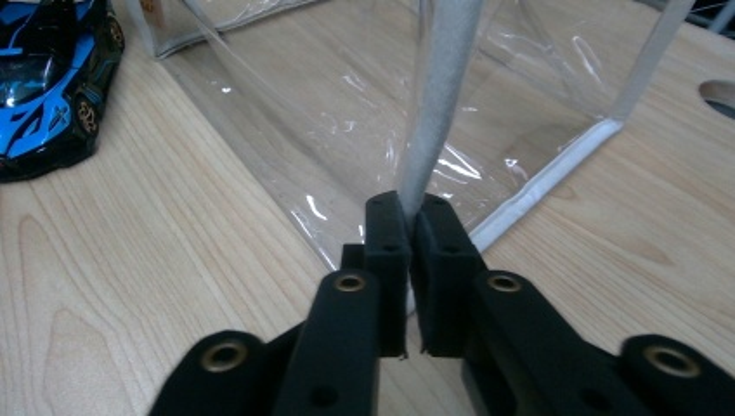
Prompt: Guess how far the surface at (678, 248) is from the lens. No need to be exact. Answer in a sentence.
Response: It's roughly 183mm from the lens.

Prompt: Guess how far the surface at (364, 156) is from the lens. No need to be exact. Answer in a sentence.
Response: It's roughly 211mm from the lens.

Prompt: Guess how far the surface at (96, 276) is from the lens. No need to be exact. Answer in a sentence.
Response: It's roughly 162mm from the lens.

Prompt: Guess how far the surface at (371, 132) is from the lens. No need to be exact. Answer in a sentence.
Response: It's roughly 223mm from the lens.

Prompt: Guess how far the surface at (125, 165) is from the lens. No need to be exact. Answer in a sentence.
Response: It's roughly 200mm from the lens.

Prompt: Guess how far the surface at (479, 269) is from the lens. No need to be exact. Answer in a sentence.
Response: It's roughly 77mm from the lens.

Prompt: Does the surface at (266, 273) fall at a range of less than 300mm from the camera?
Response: yes

